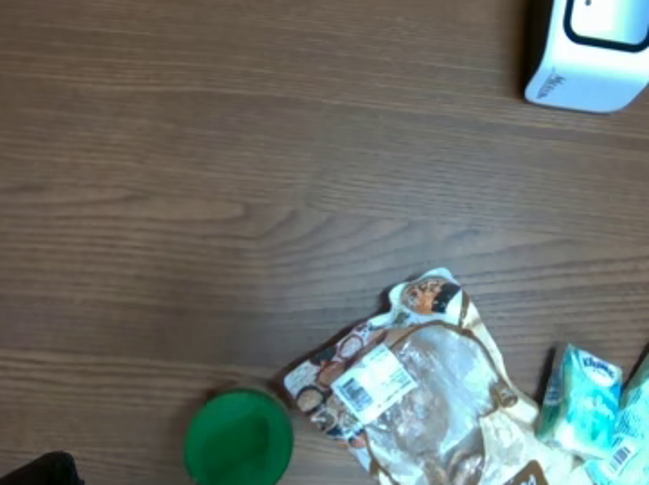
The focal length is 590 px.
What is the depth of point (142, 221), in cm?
43.9
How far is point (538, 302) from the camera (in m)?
0.47
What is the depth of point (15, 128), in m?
0.43
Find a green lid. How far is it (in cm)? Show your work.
Location: (238, 442)
Edge pixels: (184, 445), (292, 445)
Span in the image = 292 - 184 = 108 px
Real span ~ 6.5 cm
Depth = focal length * real span / span in the image = 590 * 6.5 / 108 = 35.5 cm
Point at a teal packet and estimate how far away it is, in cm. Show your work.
Location: (581, 399)
Edge pixels: (570, 450), (594, 357)
Span in the image = sqrt((594 - 570)**2 + (450 - 357)**2) = 96 px
Real span ~ 7.4 cm
Depth = focal length * real span / span in the image = 590 * 7.4 / 96 = 45.5 cm
